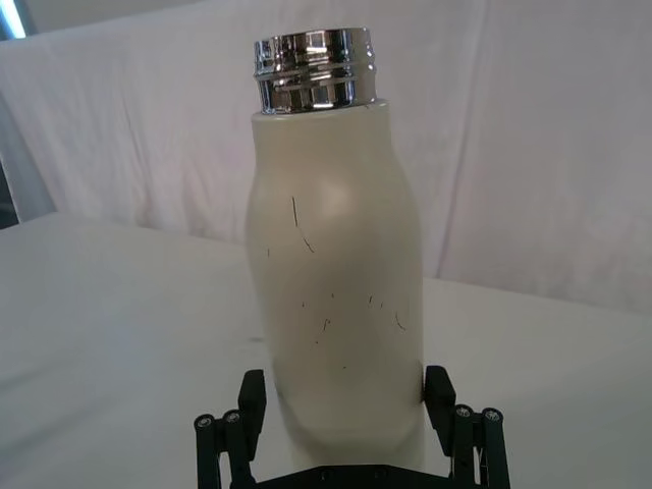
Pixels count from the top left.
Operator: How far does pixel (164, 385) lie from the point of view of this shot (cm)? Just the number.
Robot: 31.5
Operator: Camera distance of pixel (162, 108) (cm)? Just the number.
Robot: 60.4
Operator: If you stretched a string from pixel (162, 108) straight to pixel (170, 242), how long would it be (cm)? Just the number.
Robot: 20.4
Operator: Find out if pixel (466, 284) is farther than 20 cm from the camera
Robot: Yes.
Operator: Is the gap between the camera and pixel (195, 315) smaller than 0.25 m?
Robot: No.
